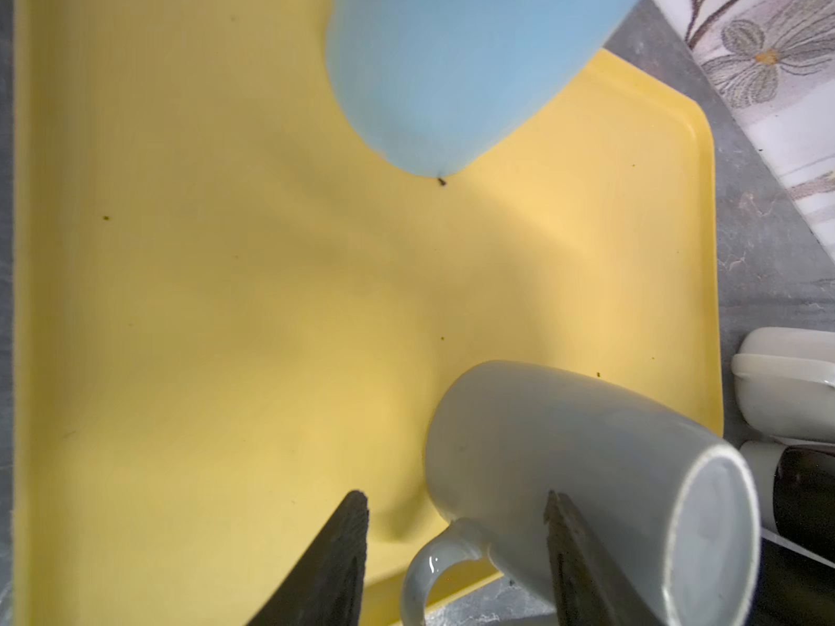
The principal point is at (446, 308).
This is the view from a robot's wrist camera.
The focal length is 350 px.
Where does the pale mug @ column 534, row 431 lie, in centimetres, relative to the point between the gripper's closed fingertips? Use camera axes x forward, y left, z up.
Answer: 2.2, -2.5, 1.3
